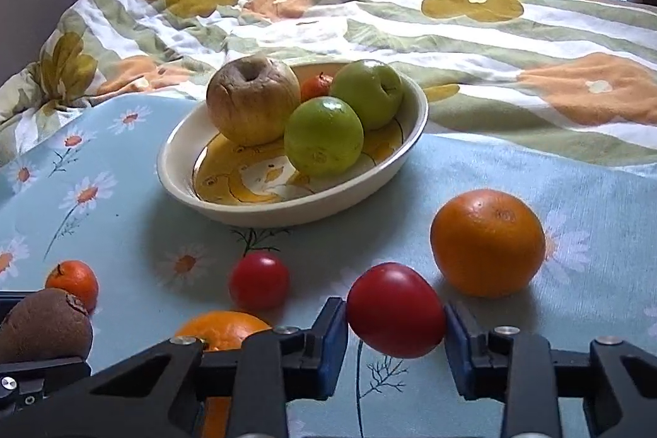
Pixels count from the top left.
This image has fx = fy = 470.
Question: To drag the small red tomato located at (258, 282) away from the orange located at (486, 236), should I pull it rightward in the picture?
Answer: no

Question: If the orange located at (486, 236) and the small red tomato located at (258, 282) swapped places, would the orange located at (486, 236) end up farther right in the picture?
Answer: no

